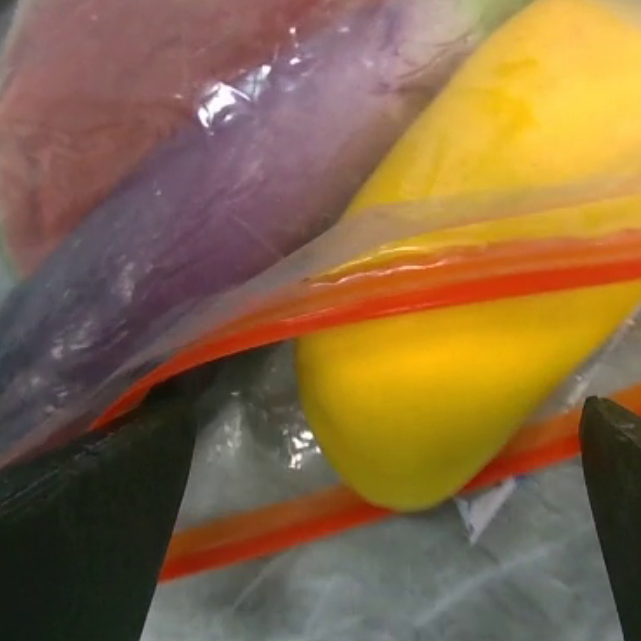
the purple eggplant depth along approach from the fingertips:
1.6cm.
